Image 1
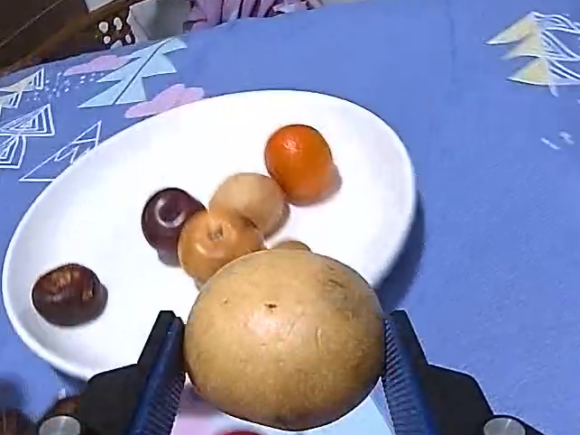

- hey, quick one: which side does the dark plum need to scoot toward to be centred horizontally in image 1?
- Right
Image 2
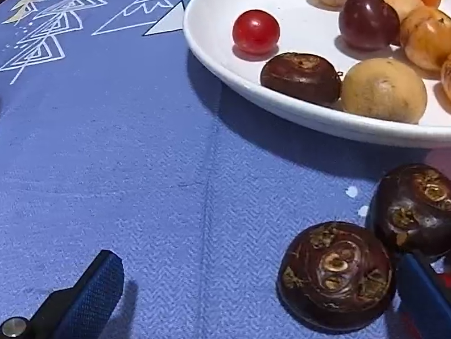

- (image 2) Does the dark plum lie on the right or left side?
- Right
